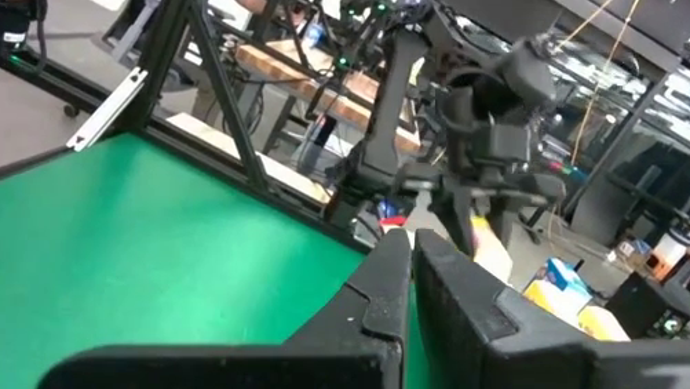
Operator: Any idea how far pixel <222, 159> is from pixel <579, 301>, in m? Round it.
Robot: Somewhere around 0.58 m.
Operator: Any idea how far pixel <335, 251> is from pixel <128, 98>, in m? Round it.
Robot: Somewhere around 0.38 m.
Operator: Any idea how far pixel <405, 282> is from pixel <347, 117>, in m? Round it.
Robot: Somewhere around 1.66 m.
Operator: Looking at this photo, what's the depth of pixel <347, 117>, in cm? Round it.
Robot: Pixel <347, 117> sits about 171 cm away.
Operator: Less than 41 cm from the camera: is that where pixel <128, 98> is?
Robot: no
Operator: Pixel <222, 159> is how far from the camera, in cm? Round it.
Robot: That's 75 cm.
